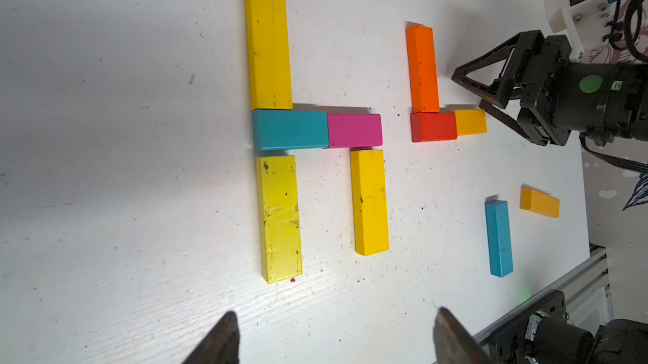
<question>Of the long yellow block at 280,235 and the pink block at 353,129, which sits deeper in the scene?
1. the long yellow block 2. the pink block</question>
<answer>2.</answer>
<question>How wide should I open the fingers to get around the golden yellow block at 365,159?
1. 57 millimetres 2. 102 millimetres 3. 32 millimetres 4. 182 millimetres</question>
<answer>3.</answer>
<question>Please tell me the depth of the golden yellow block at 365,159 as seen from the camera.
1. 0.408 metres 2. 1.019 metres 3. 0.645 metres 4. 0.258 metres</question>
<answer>4.</answer>
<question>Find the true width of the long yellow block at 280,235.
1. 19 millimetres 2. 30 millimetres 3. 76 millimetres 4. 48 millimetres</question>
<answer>2.</answer>
